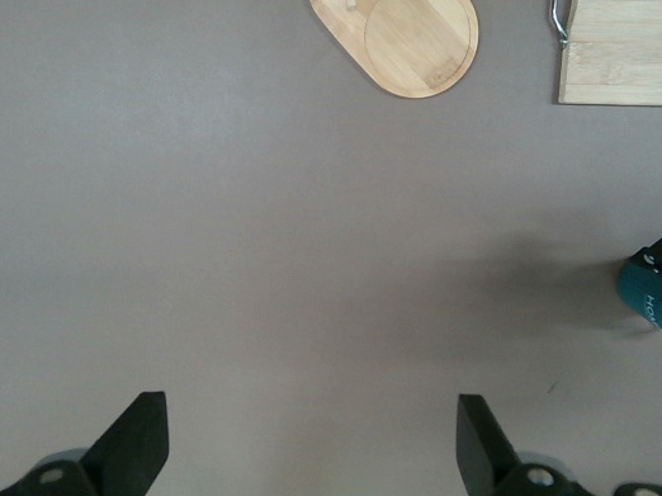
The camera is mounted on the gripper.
Question: is the spot at pixel (586, 195) closer than 0.2 m to the camera
Answer in JSON.
Answer: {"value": false}

Question: What's the distance from my viewpoint to the spot at pixel (113, 428) in m? Answer in JSON.
Answer: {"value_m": 0.128}

Question: please estimate depth for the spot at pixel (349, 367)
Answer in m. Answer in JSON.
Answer: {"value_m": 0.644}

